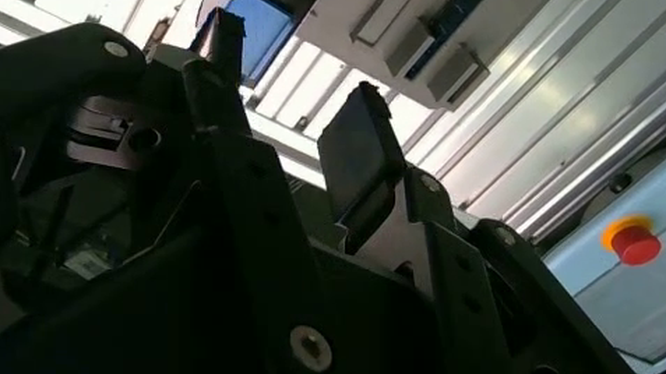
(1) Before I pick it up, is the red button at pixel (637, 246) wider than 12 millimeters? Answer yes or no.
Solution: Yes
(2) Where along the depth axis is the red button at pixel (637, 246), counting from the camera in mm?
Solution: The camera depth at the red button at pixel (637, 246) is 393 millimeters.
